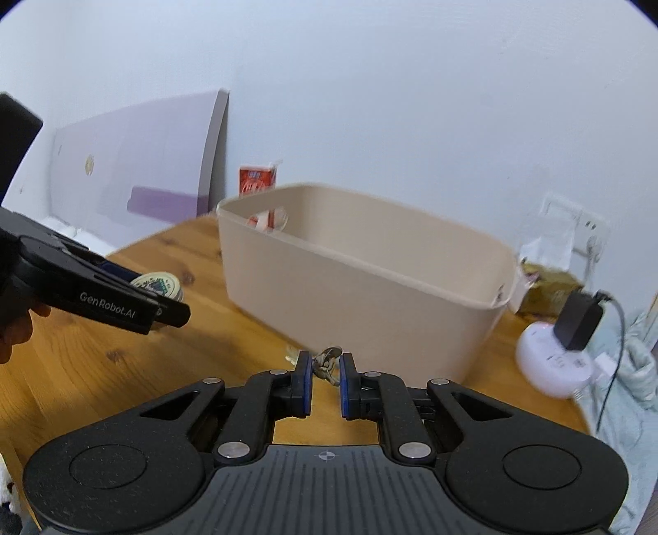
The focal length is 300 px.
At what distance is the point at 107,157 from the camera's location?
3.004 feet

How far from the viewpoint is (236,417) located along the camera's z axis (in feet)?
0.223

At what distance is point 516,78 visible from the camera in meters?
0.431

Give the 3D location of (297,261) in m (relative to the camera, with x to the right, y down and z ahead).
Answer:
(-0.022, -0.021, 0.265)

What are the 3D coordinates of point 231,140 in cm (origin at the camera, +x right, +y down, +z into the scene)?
(-25.4, -40.3, 75.9)

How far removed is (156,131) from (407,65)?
0.753 m

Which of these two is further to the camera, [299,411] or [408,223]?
[408,223]

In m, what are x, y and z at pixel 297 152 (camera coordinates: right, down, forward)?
(-0.062, -0.329, 0.705)

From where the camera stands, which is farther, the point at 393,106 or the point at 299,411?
the point at 393,106

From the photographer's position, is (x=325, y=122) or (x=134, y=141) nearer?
(x=325, y=122)

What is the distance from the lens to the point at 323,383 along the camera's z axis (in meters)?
0.273

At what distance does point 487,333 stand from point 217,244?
1.465 feet

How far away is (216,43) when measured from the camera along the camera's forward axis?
24.93 inches

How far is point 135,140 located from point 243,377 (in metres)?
0.994

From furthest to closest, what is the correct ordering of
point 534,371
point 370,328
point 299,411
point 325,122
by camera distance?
point 325,122, point 534,371, point 370,328, point 299,411

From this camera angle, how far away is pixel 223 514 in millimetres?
38

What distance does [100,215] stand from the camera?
100.7 centimetres

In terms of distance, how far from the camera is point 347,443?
0.219 meters

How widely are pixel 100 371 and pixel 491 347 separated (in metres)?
0.446

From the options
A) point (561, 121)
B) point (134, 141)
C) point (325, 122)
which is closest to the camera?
point (561, 121)

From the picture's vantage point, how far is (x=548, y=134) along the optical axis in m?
0.455

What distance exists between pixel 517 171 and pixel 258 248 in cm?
57.0

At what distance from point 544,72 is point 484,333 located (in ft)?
2.036
